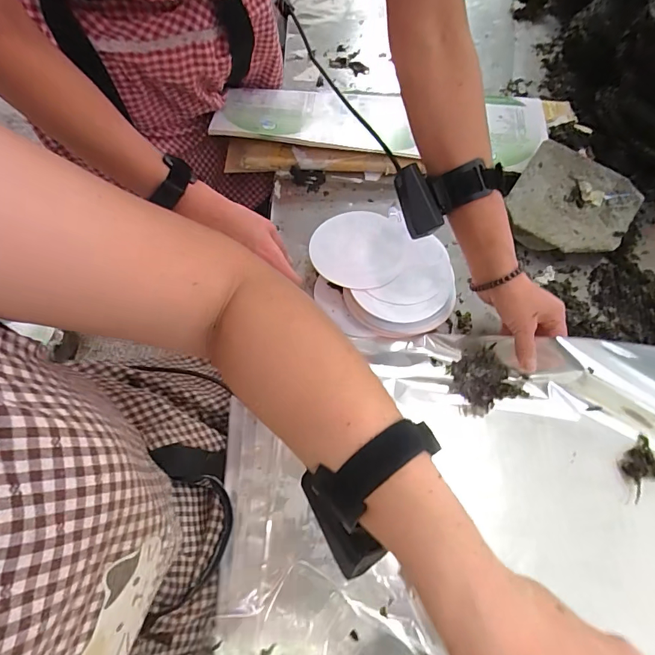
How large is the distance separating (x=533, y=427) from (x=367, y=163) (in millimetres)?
411

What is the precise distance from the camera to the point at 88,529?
0.19 m

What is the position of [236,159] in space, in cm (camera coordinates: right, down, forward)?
(-13.0, -24.0, 59.9)

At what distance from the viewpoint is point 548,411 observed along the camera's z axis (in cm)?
44.8

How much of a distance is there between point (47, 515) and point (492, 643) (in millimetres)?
202

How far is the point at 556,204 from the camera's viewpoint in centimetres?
54.3

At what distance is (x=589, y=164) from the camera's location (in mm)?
561

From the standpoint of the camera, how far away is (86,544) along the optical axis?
18.6cm

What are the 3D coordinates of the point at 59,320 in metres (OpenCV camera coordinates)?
(-0.128, -0.004, 0.202)

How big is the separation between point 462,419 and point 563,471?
113 millimetres

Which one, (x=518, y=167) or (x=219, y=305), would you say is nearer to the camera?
(x=219, y=305)

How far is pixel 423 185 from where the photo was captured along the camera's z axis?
1.369 feet

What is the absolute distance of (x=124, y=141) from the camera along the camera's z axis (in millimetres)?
378

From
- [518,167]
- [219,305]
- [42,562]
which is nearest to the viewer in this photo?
[42,562]

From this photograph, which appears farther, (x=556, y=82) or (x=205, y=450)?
(x=556, y=82)

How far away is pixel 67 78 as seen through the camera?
339 mm

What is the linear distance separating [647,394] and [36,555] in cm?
52.7

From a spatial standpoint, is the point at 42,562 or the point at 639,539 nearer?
the point at 42,562

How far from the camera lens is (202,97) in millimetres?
520

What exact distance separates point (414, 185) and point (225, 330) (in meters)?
0.27

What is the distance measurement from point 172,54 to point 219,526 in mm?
483

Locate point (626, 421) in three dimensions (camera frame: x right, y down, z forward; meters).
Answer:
(0.315, 0.099, 0.436)

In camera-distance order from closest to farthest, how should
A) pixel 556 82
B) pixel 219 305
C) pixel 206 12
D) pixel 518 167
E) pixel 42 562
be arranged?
1. pixel 42 562
2. pixel 219 305
3. pixel 206 12
4. pixel 518 167
5. pixel 556 82
